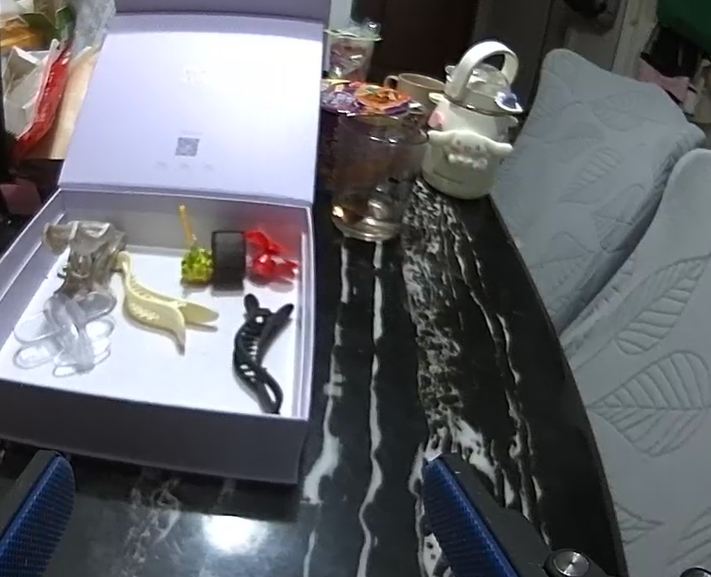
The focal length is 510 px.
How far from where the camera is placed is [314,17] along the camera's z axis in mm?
477

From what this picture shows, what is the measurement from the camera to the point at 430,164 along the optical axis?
1.988ft

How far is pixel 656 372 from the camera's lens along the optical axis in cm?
41.2

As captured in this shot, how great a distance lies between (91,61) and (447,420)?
0.472 m

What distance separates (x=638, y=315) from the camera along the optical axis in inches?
17.76

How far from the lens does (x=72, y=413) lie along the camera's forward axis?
0.232m

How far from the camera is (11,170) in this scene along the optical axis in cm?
40.5

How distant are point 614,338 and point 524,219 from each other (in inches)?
16.35

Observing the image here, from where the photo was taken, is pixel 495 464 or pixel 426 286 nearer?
pixel 495 464

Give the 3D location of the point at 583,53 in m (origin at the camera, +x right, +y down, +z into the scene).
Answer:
(1.082, -1.051, 1.977)

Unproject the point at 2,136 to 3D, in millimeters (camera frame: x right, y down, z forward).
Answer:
(-326, -153, 384)

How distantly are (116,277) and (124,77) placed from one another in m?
0.200

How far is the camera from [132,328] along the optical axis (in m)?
0.342

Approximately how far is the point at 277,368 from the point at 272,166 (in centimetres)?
17.7

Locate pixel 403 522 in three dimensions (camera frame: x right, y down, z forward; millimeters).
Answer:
(32, 132, 269)

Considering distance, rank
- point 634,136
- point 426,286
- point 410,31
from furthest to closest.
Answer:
point 410,31, point 634,136, point 426,286

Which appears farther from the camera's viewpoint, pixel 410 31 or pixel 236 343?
pixel 410 31

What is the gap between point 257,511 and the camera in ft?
0.839

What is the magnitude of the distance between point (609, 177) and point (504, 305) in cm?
38.4

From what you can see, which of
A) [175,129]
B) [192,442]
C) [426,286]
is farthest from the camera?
[426,286]

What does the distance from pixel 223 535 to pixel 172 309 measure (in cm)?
16.2

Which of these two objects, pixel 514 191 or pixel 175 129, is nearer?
pixel 175 129

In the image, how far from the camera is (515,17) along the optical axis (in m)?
2.956
